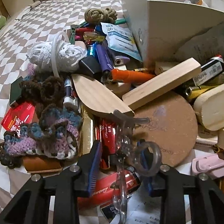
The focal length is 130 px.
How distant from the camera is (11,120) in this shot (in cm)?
16.0

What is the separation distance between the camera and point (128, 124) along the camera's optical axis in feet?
0.395

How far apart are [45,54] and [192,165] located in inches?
8.63

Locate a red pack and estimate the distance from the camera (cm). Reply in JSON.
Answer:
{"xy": [113, 186], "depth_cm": 10.7}

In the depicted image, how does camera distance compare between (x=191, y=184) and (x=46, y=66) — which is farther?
(x=46, y=66)

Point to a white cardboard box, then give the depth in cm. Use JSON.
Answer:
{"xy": [176, 21], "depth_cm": 10.6}

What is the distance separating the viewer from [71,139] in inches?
5.20

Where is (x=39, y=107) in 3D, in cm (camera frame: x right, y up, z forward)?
(-9.2, 0.6, 14.9)

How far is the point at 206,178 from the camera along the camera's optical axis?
5.9cm

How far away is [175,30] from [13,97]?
9.93 inches

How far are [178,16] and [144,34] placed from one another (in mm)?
52

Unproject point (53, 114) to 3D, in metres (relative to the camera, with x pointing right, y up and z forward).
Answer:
(-0.064, -0.003, 0.132)

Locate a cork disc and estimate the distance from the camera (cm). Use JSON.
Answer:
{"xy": [170, 128], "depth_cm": 12.3}

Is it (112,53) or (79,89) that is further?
(112,53)

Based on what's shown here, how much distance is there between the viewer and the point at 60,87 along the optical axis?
0.472ft

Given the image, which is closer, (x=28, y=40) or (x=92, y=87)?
(x=92, y=87)

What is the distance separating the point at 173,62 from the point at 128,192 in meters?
0.169

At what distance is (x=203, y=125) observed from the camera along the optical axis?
10.9 cm

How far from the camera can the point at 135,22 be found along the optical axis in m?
0.168

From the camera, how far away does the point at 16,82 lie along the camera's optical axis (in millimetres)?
192
